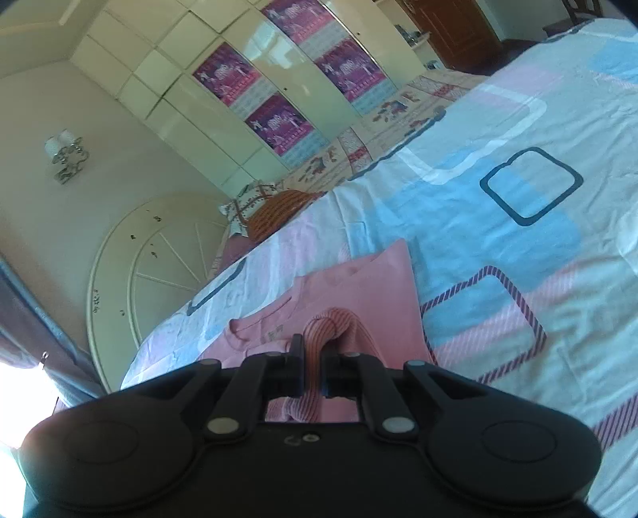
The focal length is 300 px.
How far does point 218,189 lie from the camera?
2561mm

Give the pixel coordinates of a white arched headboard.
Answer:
(160,255)

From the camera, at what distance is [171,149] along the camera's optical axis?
88.90 inches

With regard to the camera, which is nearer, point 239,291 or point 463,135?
point 463,135

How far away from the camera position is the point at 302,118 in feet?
7.284

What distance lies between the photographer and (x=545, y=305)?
0.634ft

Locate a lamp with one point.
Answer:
(66, 157)

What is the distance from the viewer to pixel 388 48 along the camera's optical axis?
72.89 inches

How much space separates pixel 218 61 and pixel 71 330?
7.042 ft

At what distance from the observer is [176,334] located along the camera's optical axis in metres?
0.753

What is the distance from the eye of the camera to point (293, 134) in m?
2.301

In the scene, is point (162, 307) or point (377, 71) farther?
point (377, 71)

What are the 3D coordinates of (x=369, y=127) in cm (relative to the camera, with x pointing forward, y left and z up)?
(156.1, -32.6, 83.8)

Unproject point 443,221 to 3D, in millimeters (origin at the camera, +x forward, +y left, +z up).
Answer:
(338, -160, 62)

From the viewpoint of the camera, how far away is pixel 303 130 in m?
2.288

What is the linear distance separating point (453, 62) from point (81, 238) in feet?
11.248

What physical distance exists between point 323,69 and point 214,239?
5.216ft

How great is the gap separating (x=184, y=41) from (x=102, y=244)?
1.754 meters

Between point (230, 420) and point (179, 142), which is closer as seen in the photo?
point (230, 420)
